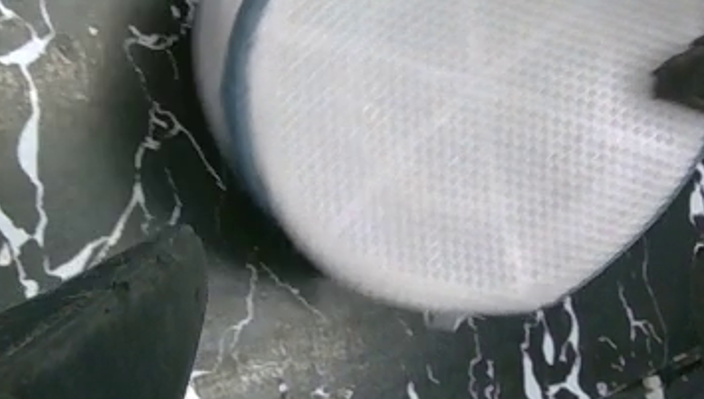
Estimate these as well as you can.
Which one is less deep in the scene, the point at column 516, row 211 or the point at column 127, row 392?
Answer:
The point at column 127, row 392.
As seen in the photo, which lies farther from the camera: the point at column 114, row 50 or the point at column 691, row 80?
Answer:
The point at column 114, row 50.
how far away is the point at column 613, row 98 from the camera in this shot
Measure in centimetres.
Answer:
27.1 cm.
